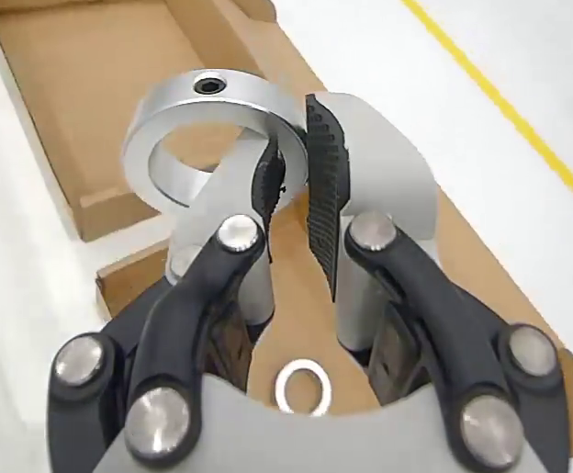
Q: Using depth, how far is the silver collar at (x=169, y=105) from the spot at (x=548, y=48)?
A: roughly 2806 mm
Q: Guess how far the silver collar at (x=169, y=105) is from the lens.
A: roughly 118 mm
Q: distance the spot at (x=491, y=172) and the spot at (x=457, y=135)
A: roughly 198 mm
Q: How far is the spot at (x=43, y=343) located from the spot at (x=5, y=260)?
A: roughly 77 mm
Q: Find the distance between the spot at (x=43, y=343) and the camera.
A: roughly 385 mm
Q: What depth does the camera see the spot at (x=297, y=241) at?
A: roughly 484 mm
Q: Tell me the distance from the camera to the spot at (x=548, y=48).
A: roughly 2243 mm
